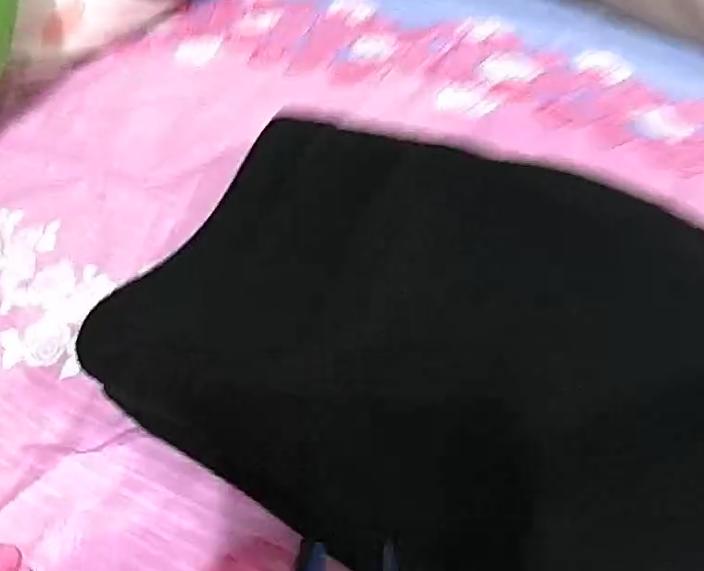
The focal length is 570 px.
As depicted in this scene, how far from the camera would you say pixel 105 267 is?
25.2 centimetres

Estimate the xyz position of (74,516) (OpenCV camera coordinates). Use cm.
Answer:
(-10.0, 7.8, 17.4)

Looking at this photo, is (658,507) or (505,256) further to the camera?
(505,256)

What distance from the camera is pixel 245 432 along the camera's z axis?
0.173 m

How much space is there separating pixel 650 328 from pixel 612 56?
29.2cm

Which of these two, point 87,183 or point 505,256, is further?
point 87,183

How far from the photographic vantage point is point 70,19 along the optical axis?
1.234 ft

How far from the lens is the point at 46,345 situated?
22.4 cm

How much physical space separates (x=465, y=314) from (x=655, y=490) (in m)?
0.087

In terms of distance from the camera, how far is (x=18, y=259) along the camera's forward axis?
0.856ft

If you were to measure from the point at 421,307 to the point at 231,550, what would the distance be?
0.104 m

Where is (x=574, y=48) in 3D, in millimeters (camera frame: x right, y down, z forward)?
(165, -189, 389)

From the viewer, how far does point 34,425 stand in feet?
0.652

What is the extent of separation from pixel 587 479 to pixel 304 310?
111mm

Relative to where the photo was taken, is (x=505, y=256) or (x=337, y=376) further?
(x=505, y=256)

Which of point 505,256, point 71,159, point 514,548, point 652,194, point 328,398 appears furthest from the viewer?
point 71,159

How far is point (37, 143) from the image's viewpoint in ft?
1.093

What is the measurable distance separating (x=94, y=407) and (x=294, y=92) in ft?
0.744

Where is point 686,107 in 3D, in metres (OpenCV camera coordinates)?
(0.232, -0.139, 0.343)

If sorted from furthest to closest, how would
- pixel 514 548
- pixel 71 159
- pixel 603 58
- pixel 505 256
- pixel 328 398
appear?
pixel 603 58
pixel 71 159
pixel 505 256
pixel 328 398
pixel 514 548

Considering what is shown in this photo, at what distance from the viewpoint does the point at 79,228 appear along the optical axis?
0.890 ft

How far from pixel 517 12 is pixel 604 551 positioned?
42.1cm

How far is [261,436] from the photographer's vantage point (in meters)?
0.172
